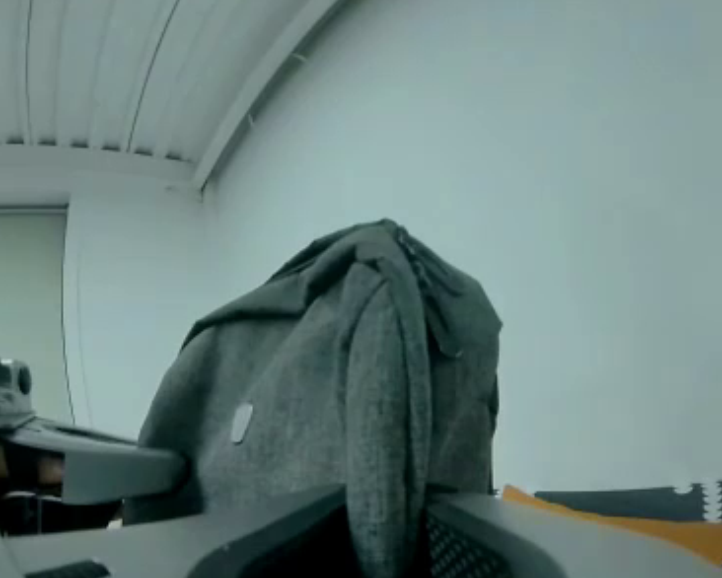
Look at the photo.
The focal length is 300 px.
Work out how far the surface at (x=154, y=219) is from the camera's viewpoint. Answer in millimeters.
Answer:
1952 millimeters
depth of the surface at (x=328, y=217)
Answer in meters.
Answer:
1.254 meters
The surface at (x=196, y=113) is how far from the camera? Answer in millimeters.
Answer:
1789 millimeters
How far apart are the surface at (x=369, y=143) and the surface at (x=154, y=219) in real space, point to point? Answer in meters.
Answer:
1.740 meters
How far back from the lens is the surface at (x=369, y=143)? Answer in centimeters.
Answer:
111.3 centimeters
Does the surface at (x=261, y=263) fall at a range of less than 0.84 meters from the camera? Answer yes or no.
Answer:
no
